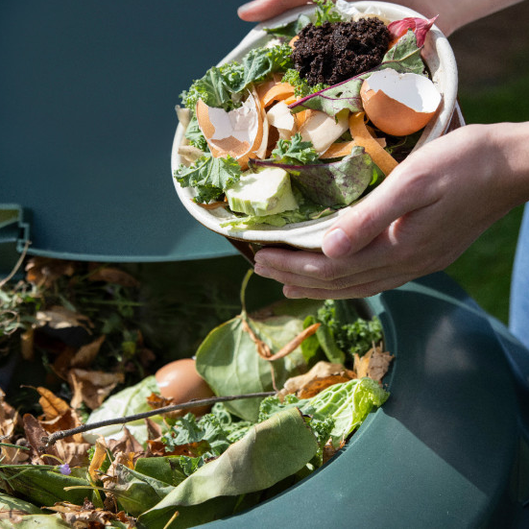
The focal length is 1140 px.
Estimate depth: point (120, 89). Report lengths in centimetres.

84.5

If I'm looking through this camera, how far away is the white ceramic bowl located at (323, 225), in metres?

0.616

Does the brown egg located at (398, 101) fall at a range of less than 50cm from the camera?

No.

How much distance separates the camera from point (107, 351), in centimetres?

82.3

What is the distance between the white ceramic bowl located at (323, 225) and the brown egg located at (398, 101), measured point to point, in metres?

0.081

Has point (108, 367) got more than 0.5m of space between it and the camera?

Yes.

